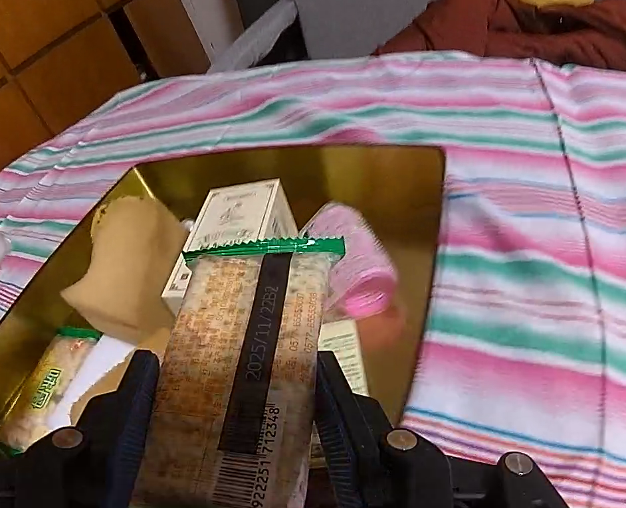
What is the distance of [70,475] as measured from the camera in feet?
0.21

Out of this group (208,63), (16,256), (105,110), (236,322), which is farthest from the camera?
(208,63)

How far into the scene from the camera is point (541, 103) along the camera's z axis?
31.9cm

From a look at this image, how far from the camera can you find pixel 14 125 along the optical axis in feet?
2.23

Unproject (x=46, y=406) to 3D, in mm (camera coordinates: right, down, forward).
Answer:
(-160, 97, 201)

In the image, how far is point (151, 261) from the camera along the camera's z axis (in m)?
0.21

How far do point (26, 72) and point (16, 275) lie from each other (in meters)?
0.63

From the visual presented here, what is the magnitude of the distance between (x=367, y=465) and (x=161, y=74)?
4.296 feet

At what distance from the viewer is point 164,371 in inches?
4.42

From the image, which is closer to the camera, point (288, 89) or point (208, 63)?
point (288, 89)

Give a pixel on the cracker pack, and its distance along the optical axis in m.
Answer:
(242, 370), 0.112 m

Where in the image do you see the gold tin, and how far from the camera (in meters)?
(423, 213), 0.268 meters

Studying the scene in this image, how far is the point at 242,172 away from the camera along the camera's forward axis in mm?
307

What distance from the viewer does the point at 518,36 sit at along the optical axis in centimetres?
45.9

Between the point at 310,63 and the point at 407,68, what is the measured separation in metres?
0.14

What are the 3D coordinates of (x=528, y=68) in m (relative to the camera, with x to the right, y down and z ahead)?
(0.244, -0.194, 0.367)

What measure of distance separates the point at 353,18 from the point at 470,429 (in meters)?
0.94

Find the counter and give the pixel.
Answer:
[599,319]

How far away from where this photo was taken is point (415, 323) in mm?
217

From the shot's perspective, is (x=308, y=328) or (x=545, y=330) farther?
(x=545, y=330)
